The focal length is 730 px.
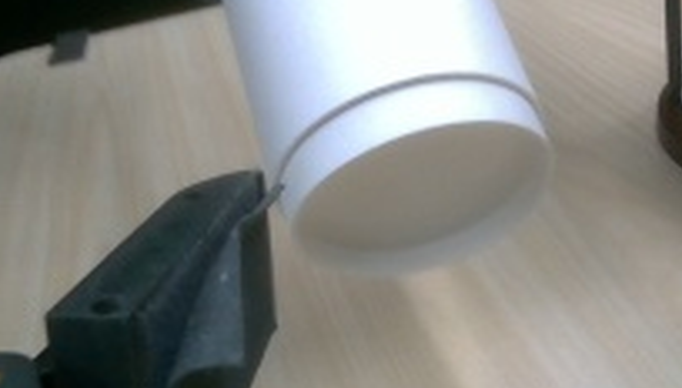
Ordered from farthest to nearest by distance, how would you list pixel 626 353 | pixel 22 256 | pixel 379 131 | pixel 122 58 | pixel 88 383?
pixel 122 58
pixel 22 256
pixel 626 353
pixel 379 131
pixel 88 383

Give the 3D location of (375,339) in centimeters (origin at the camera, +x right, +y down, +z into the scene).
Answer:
(1.2, 4.6, 23.6)

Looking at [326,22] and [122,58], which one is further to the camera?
[122,58]

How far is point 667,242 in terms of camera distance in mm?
244

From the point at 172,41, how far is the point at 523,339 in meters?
0.33

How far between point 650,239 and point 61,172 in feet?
0.88

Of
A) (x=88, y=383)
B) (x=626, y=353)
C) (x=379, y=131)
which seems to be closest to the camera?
(x=88, y=383)

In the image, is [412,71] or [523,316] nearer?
[412,71]

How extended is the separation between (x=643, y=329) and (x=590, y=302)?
0.065 feet

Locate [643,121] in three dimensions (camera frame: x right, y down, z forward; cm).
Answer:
(13.5, -3.2, 30.8)

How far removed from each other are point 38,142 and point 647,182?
11.72 inches

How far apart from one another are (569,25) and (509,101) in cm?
29.6

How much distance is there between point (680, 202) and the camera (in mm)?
259

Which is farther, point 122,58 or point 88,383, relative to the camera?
point 122,58

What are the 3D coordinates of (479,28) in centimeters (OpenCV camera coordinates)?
(2.7, -3.3, 14.0)

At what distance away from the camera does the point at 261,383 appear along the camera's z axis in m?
0.23

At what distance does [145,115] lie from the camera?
399 mm

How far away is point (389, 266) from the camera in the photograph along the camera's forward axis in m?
0.16

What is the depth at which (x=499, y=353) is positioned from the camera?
0.22m

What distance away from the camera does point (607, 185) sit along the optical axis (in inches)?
10.87

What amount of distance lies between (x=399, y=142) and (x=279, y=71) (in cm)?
3.2

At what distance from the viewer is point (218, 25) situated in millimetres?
482

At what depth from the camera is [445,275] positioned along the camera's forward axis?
253 millimetres
